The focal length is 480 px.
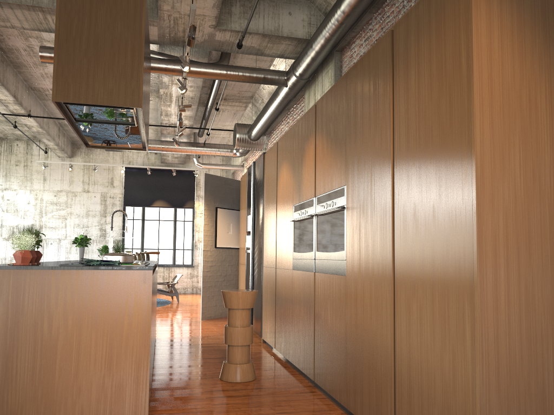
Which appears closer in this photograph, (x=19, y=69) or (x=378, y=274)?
(x=378, y=274)

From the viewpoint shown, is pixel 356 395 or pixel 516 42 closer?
pixel 516 42

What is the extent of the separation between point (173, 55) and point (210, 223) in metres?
3.70

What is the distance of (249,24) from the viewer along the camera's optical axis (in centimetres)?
709

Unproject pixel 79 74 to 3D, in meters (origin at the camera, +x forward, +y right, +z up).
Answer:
(3.70, -1.52, 1.14)

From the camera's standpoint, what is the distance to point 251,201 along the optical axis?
8541 millimetres

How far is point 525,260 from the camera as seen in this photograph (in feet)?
8.20

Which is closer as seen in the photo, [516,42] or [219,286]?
[516,42]

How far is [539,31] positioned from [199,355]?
5.42m

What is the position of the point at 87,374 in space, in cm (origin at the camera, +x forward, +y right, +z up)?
(351, -138, -111)

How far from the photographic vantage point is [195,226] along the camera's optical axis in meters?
17.4

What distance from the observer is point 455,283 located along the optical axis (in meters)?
2.61

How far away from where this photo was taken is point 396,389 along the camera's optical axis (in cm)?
322

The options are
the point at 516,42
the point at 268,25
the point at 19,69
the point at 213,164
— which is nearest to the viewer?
the point at 516,42

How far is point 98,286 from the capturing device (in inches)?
140

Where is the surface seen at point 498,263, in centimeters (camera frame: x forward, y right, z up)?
(246, 114, -21)

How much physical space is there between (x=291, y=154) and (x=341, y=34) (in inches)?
65.6

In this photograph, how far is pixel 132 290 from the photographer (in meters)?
3.62

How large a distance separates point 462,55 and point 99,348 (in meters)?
3.11

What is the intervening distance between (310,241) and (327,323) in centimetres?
97

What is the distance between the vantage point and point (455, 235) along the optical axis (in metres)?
2.62

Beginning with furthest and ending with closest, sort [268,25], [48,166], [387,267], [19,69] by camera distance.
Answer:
[48,166] → [19,69] → [268,25] → [387,267]

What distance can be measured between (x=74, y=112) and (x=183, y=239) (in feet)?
44.6
